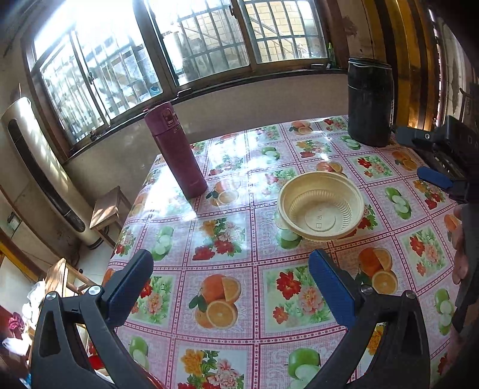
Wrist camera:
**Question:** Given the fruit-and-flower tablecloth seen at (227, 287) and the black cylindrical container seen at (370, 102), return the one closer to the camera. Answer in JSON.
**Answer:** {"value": "fruit-and-flower tablecloth"}

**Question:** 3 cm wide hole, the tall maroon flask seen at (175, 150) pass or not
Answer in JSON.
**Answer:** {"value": false}

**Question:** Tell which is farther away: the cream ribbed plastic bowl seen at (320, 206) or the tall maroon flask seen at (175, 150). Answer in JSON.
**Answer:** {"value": "tall maroon flask"}

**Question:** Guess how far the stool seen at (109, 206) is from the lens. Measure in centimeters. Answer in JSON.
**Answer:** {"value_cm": 110.3}

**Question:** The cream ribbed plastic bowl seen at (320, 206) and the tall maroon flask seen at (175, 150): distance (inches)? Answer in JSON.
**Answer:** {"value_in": 12.1}

